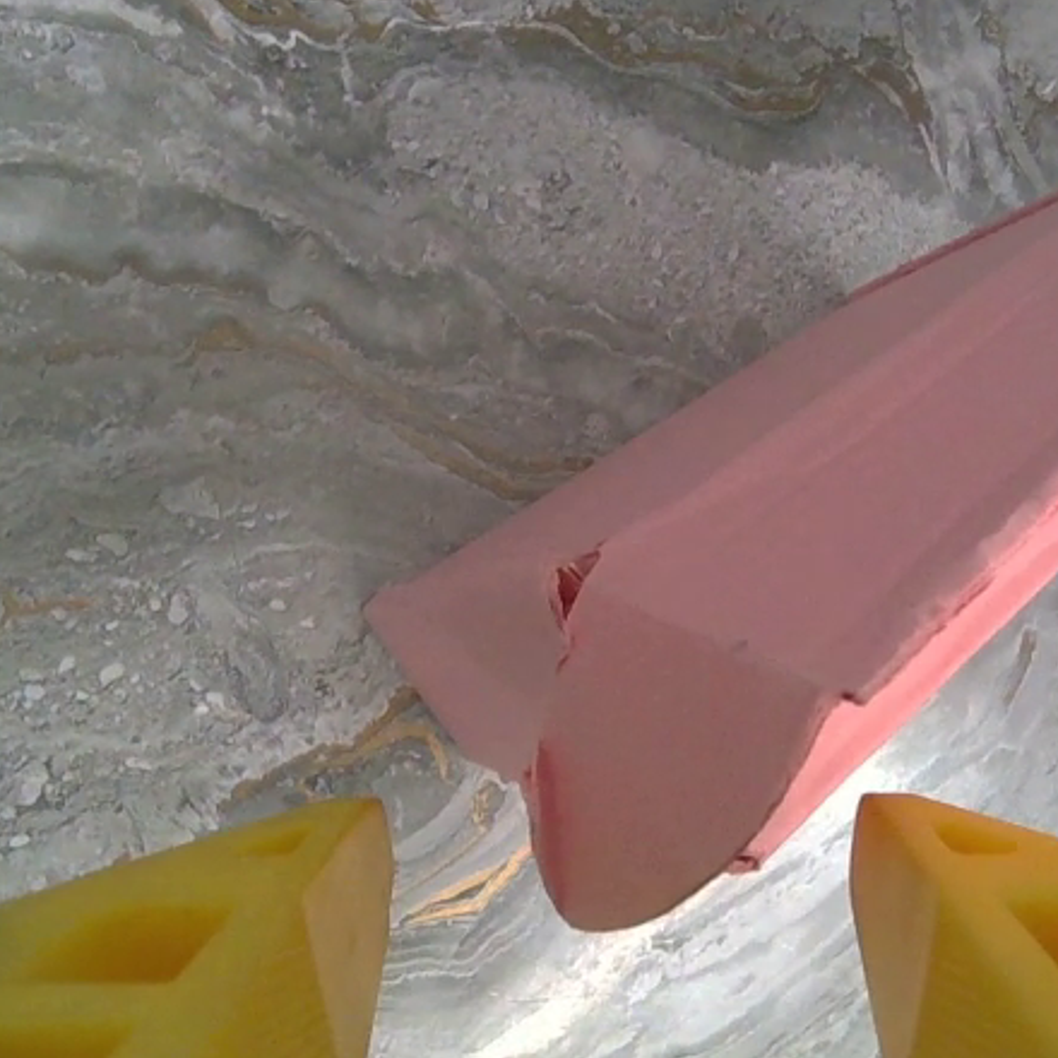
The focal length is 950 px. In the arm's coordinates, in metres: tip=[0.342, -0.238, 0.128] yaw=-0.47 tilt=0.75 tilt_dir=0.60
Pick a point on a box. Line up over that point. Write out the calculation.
Box: at (883, 496)
Spot straight below the gripper: (619, 851)
Offset right in the image ≈ 0.023 m
Offset up in the image ≈ 0.035 m
Image right, in the arm's axes = (cos(yaw), sin(yaw)) = (cos(-0.47), sin(-0.47)) = (0.892, -0.453)
Image up, in the arm's axes = (-sin(yaw), cos(yaw)) = (0.453, 0.892)
Move = offset right × image right + offset up × image up = 0.023 × (0.892, -0.453) + 0.035 × (0.453, 0.892) = (0.036, 0.021) m
Target = tip + move = (0.342, -0.238) + (0.036, 0.021) = (0.378, -0.217) m
Distance to move = √(0.036² + 0.021²) = 0.042 m
Lined up already (within 0.02 m)? 0.042 ≥ 0.02, so no
